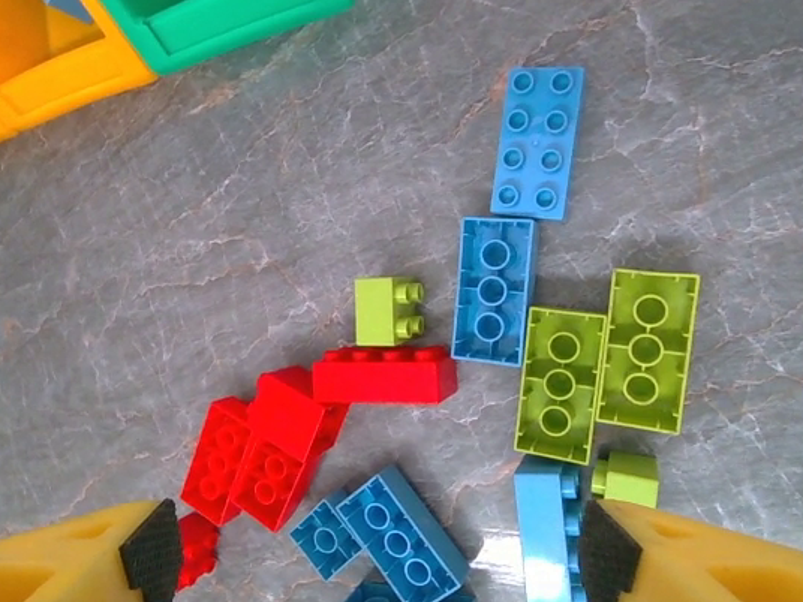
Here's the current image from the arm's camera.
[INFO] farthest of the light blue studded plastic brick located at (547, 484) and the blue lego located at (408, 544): the blue lego
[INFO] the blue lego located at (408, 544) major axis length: 64 mm
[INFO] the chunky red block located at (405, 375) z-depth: 267 mm
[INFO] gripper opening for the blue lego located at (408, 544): 37 mm
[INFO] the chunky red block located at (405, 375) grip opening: 25 mm
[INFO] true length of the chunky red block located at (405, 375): 69 mm
